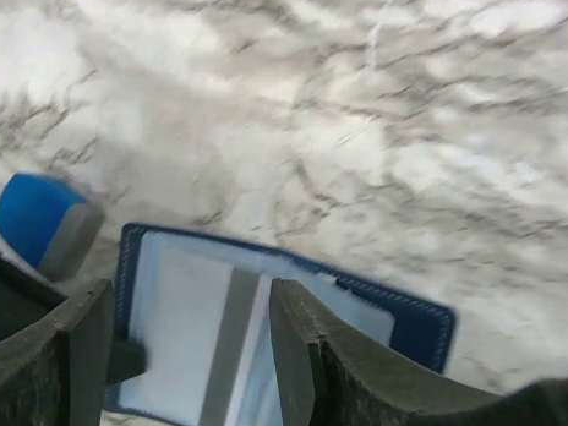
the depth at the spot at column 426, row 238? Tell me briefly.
The z-distance from the camera to the spot at column 426, row 238 is 9.3 inches.

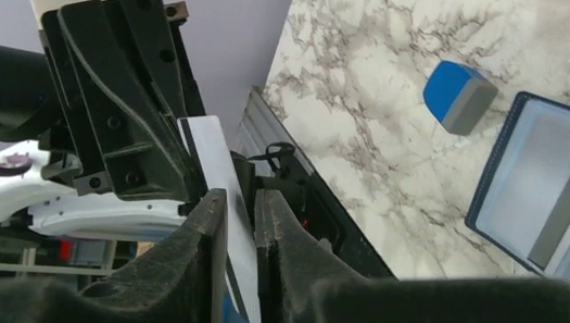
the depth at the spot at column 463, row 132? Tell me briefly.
The z-distance from the camera to the spot at column 463, row 132 is 14.3 inches.

